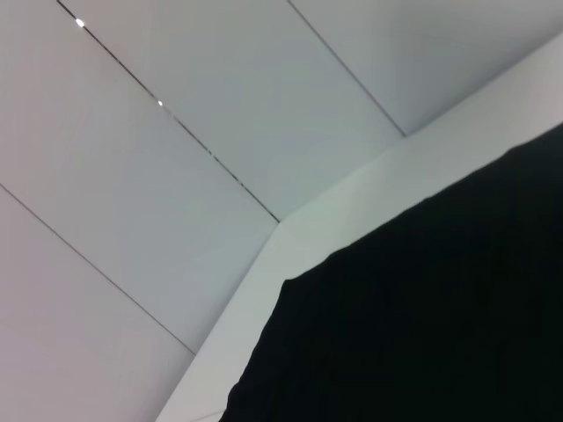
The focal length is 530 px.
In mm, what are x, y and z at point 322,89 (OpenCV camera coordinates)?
(68, -239, 1032)

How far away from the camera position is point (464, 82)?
93.6 centimetres

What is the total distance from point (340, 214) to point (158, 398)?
471 mm

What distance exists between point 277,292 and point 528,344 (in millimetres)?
567

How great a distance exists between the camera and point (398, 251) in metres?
0.68

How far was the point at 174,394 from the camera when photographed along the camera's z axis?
940 millimetres

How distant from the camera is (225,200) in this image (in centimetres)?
121.7

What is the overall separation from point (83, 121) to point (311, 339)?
0.68 meters

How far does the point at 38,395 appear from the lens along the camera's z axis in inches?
33.83

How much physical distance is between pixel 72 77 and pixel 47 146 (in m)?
0.16

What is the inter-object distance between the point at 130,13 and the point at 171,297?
56.5cm

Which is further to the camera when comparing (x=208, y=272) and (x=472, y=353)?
(x=208, y=272)

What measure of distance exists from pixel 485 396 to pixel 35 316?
2.529 ft

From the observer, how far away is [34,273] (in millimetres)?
935

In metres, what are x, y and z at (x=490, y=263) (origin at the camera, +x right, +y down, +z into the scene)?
(0.193, 0.048, 0.510)

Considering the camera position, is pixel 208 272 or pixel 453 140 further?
pixel 208 272

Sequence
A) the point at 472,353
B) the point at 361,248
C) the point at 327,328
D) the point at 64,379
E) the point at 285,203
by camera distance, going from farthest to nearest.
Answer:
the point at 285,203
the point at 64,379
the point at 361,248
the point at 327,328
the point at 472,353

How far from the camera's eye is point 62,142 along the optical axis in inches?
40.75

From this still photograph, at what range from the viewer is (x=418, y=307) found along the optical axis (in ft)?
1.80

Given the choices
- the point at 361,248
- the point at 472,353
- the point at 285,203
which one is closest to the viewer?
the point at 472,353

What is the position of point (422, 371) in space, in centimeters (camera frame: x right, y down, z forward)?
(11.8, 13.8, 46.6)

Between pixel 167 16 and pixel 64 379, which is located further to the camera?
pixel 167 16

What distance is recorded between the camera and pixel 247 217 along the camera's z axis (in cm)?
124.3
